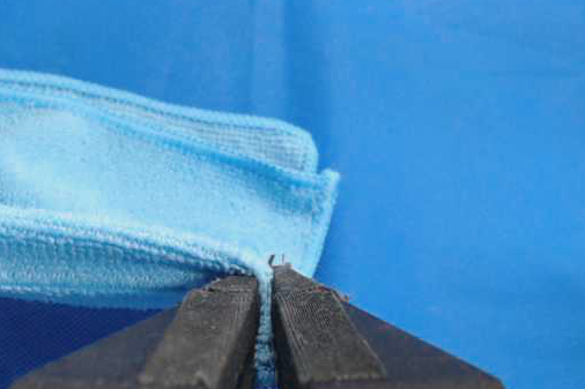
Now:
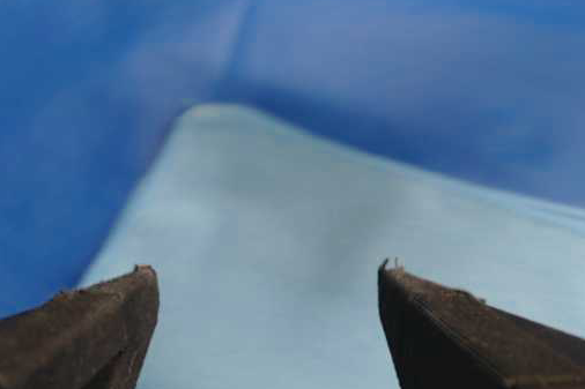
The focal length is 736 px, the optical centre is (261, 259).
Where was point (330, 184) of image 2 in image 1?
out of view
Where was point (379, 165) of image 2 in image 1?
out of view
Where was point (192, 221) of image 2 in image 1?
out of view
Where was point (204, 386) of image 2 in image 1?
out of view
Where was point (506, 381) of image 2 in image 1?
on the gripper
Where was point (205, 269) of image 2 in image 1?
out of view
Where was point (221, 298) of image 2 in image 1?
out of view
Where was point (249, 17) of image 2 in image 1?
out of view
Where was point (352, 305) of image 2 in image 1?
out of view
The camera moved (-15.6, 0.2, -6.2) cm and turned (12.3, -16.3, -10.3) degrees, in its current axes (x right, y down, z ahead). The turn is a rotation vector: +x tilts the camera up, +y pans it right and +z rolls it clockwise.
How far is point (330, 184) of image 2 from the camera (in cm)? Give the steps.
Same point in image 1: out of view, so can't triangulate
Depth ≈ 32.4 cm
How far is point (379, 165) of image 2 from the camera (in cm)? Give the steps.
Same point in image 1: out of view, so can't triangulate
Depth ≈ 33.0 cm
